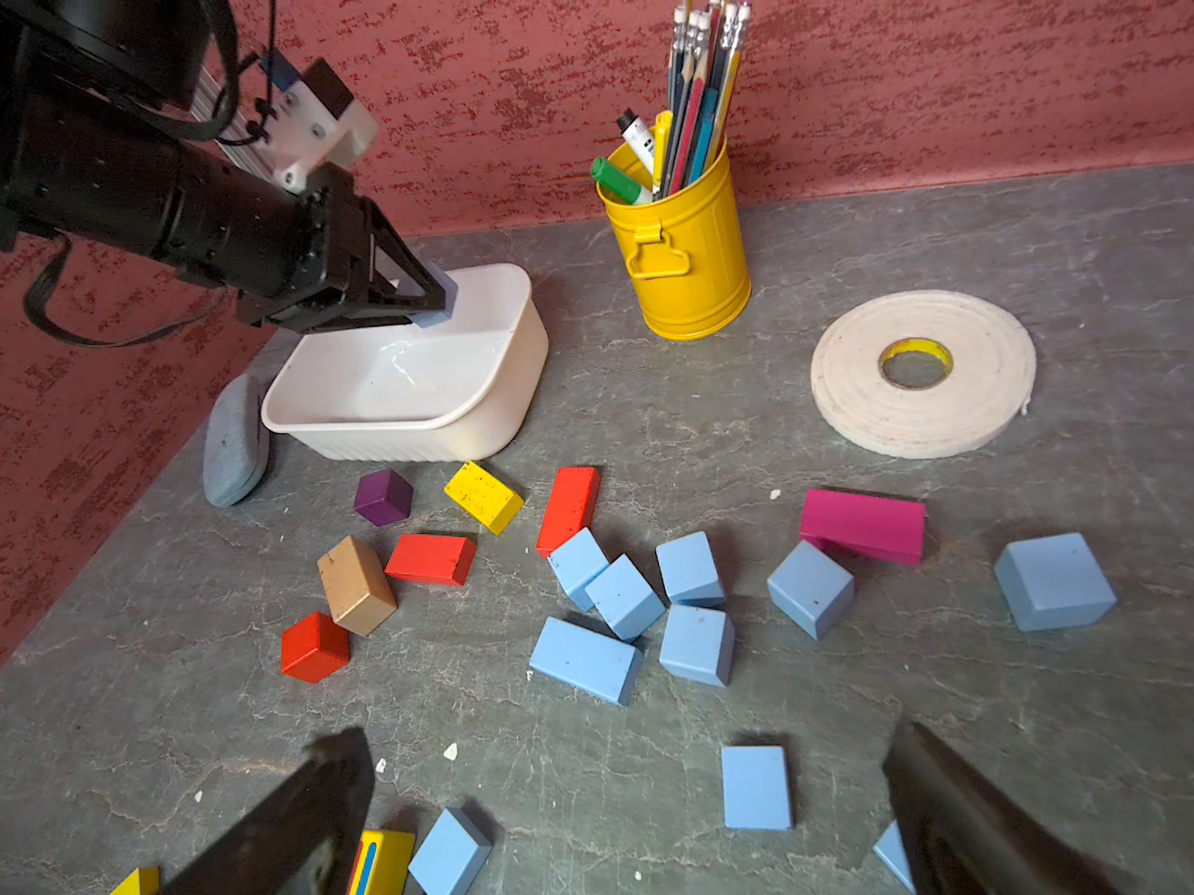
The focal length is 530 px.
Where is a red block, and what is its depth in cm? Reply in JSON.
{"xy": [568, 506], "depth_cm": 35.7}
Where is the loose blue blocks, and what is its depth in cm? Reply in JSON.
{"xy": [624, 600], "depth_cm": 29.1}
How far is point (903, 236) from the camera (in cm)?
40.6
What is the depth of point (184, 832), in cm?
33.9
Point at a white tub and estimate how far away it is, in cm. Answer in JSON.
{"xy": [416, 441], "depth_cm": 39.9}
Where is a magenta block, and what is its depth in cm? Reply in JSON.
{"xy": [861, 527], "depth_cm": 28.5}
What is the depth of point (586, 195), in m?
0.572
